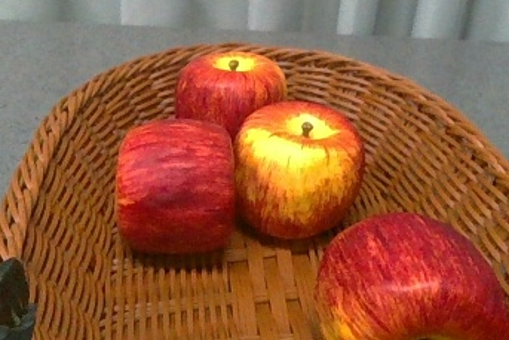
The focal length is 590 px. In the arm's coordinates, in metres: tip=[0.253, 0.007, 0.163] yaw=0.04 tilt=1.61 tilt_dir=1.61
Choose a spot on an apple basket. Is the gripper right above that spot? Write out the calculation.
Apple basket: pixel (77, 205)
Going straight down, the gripper lands: below the picture
Offset right in the picture ~ -0.074 m
Offset up in the picture ~ 0.177 m
Picture right, in the arm's axes = (cos(yaw), sin(yaw)) = (cos(0.04), sin(0.04)) = (0.999, 0.040)
Picture up, in the arm's axes = (-sin(yaw), cos(yaw)) = (-0.040, 0.999)
Move = offset right * picture right + offset up * picture up = -0.074 * (0.999, 0.040) + 0.177 * (-0.040, 0.999) = (-0.081, 0.174) m
New position = tip + move = (0.253, 0.007) + (-0.081, 0.174) = (0.172, 0.181) m
Distance to move = sqrt((-0.081)**2 + 0.174**2) = 0.192 m
Lined up (within 0.02 m)? 0.192 >= 0.02, so no
